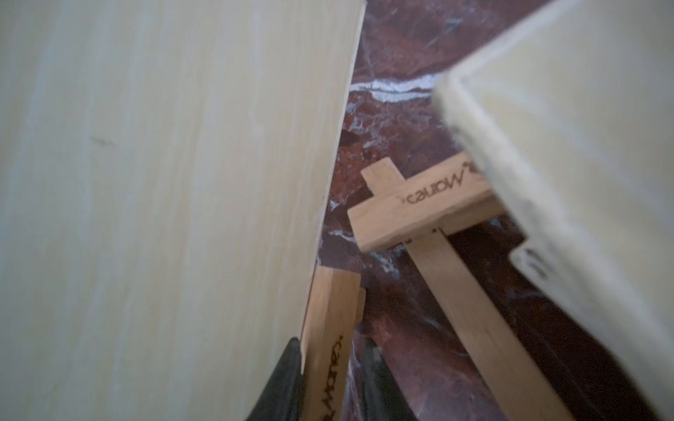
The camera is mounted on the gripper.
How far into the scene is the point at 534,298, counting from the camera, in m? 0.111 meters, roughly.
Which one is farther, camera-wise: the point at 342,190 or the point at 413,279? The point at 342,190 is the farther one.
I want to know how far the point at 530,352 is from the point at 427,355. Give it in m. Looks like 0.045 meters.
Guess how far the point at 500,358 is from the lens. Give it in m. The camera is 0.091 meters from the point at 500,358.
Please compare the point at 313,389 and the point at 427,355 and say which is nearer to the camera. I'd say the point at 313,389.
Find the distance between the point at 530,352 and the camera. Give it in m. The point at 530,352 sits about 0.107 meters away.
